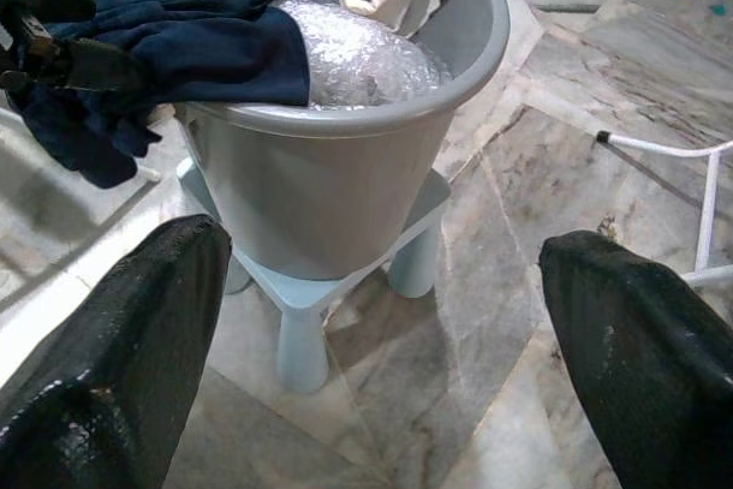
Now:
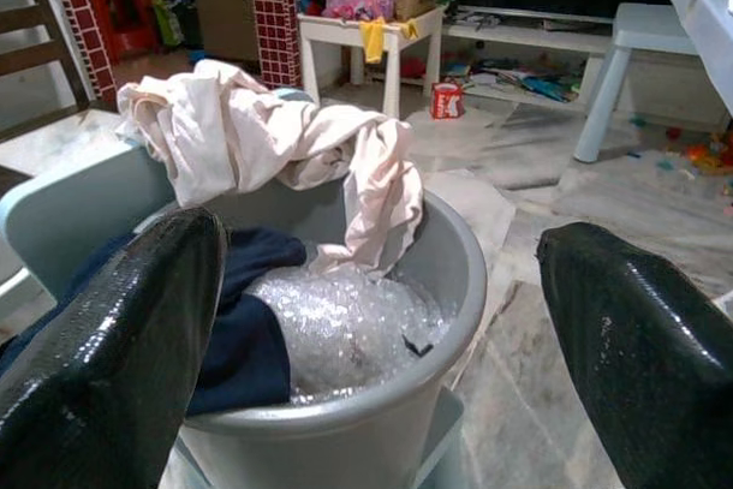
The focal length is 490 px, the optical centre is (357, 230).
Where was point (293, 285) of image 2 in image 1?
[318, 10]
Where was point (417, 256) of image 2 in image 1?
[439, 26]
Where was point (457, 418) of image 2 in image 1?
[442, 201]
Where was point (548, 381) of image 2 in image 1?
[531, 200]
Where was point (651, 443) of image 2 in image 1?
on the gripper
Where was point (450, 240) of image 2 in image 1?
[478, 4]
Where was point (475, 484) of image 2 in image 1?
[444, 271]
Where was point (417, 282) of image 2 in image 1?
[434, 53]
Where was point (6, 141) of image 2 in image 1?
out of view
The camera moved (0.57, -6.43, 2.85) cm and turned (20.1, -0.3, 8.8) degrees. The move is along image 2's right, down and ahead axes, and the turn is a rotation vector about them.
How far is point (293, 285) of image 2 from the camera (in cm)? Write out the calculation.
Match in image 1: (318, 10)
Lens distortion: small
With the camera's turn undone = (318, 10) rotated by (-20.1, 0.3, -8.8) degrees = (306, 202)
Shift in y = 202 - 285 = -83 px
Pixels from centre = 202 - 230 = -28 px
Depth = (focal length * move down - pixels from centre * move ahead) / shift = (490 * (-6.43) - (-28) * 2.85) / (-83) = (-3150.7 - (-79.8)) / (-83) = -3070.9 / (-83) = 37.0 cm
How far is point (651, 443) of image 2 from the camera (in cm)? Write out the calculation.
Match in image 1: it moves with the camera, so can't triangulate
Depth by eye ~ 6.7 cm
